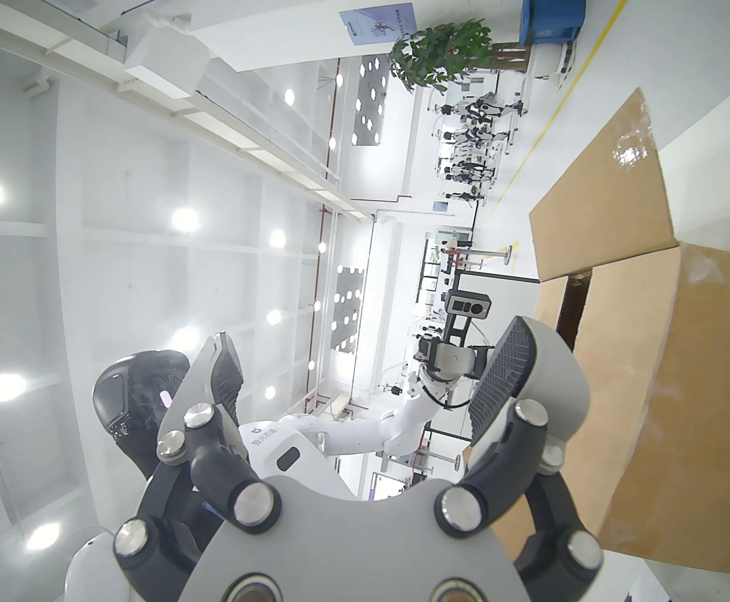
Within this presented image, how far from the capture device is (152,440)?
532mm

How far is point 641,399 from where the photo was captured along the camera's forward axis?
0.637 ft

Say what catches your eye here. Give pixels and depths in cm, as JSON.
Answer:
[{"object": "box", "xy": [627, 354], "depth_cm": 21.9}]

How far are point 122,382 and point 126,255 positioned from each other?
4.509 meters

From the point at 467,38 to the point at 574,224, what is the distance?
3.438 m

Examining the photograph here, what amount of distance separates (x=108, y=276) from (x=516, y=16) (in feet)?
18.624

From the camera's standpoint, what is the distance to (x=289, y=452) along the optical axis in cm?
50.3

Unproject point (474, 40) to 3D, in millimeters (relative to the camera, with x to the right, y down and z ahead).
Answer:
(1123, -2623, 2491)

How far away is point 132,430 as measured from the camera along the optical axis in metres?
0.532

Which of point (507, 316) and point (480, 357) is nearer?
point (480, 357)

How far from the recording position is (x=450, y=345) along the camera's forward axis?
15.72 inches

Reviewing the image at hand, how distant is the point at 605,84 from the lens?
69.58 inches

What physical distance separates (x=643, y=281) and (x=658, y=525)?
182 mm

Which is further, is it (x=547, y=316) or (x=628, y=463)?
(x=547, y=316)

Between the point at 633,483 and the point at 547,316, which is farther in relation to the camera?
the point at 547,316

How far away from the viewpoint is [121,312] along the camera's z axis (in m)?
3.922

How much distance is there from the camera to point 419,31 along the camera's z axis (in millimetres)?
2760

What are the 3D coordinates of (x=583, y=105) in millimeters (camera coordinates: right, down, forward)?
(1817, -1657, 2071)
